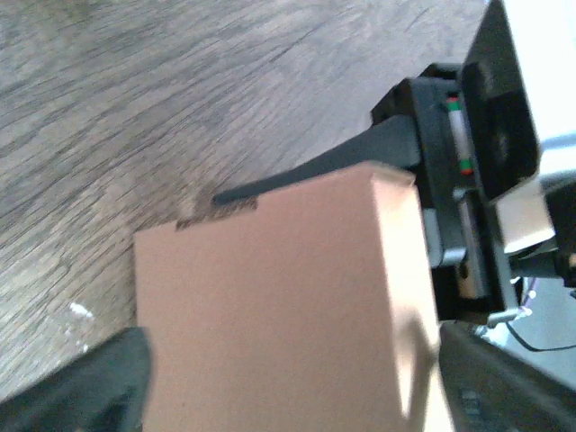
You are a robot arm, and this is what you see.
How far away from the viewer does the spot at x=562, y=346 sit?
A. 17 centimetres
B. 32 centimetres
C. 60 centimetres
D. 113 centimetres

C

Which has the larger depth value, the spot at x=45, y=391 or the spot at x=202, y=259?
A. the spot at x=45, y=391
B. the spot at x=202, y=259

B

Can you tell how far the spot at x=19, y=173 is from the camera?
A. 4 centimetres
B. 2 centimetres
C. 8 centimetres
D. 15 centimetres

D

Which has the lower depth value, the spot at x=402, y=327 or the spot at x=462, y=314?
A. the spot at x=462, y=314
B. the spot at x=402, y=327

B

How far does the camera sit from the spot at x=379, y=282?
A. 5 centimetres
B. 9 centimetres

B

